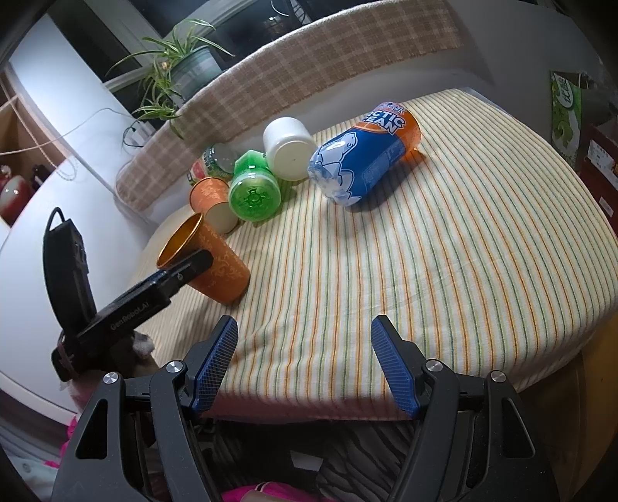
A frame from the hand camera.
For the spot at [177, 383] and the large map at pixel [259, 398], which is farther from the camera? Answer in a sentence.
I'd need a view that shows the large map, and this one doesn't.
